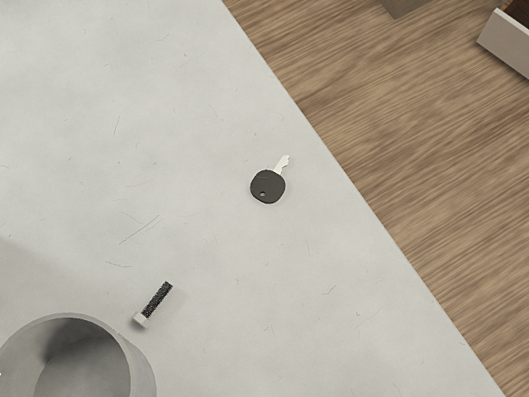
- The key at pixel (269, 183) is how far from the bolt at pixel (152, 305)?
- Close to 0.130 m.
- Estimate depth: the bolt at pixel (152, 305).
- Its depth is about 0.438 m.
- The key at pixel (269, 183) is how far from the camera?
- The key at pixel (269, 183) sits about 0.481 m away.
